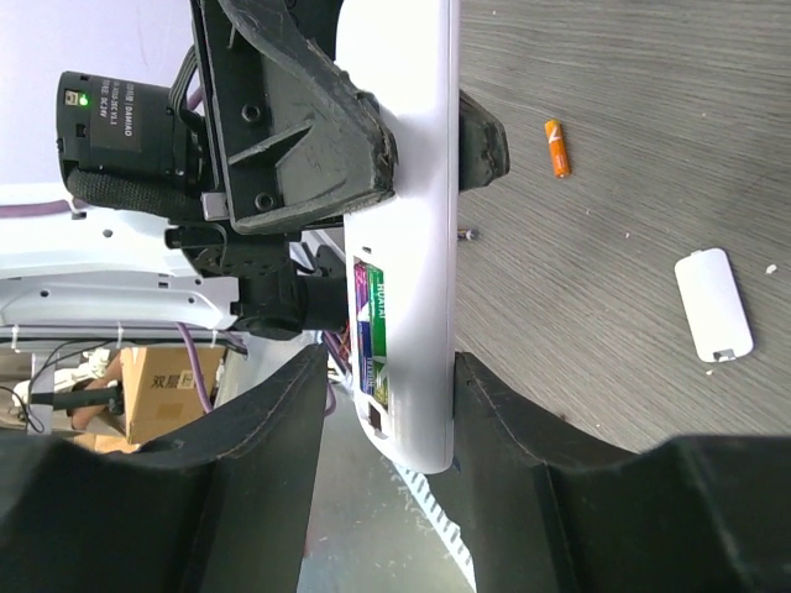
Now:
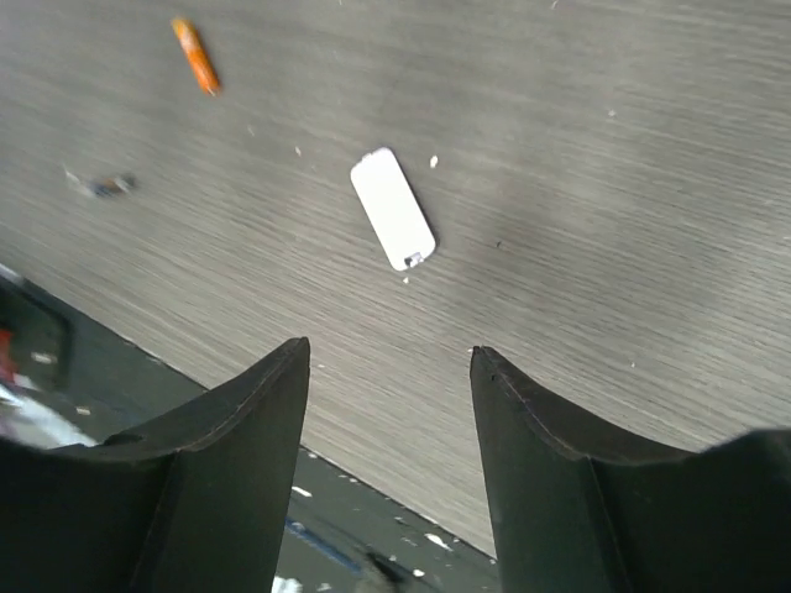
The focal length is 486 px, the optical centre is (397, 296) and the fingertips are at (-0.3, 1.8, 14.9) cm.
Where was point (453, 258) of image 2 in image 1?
[770, 366]
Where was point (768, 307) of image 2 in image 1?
out of view
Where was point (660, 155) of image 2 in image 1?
out of view
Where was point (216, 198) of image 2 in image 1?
[542, 260]
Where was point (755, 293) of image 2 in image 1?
out of view
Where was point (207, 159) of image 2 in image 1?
[542, 228]
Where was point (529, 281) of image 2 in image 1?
out of view
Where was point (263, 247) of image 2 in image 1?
[572, 309]
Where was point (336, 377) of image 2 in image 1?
[609, 439]
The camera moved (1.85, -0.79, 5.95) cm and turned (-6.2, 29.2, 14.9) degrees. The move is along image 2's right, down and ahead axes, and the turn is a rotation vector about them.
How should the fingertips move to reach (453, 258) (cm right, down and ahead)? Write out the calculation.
Same point in image 1: (770, 366)
Lens distortion: small, but the shift is too small to rely on once the turn is undone
Estimated depth ≈ 24.3 cm
Right of the camera = (x - centre x) * depth / focal length = (453 - 397) * 24.3 / 486 = 2.8 cm
Down from the camera = (y - centre y) * depth / focal length = (258 - 296) * 24.3 / 486 = -1.9 cm
Offset = (right, down, depth) - fingertips = (2.8, -1.9, 24.3) - (-0.3, 1.8, 14.9) = (3.1, -3.7, 9.4) cm
Between the fingers? no
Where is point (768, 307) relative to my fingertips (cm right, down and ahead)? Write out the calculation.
Same point in image 1: out of view, so can't triangulate
Estimated depth ≈ 19.3 cm
Right of the camera ≈ 14.9 cm
Down from the camera ≈ 0.4 cm
Offset = (right, down, depth) - fingertips = (14.9, 0.4, 19.3) - (-0.3, 1.8, 14.9) = (15.2, -1.4, 4.4) cm
Between the fingers? no
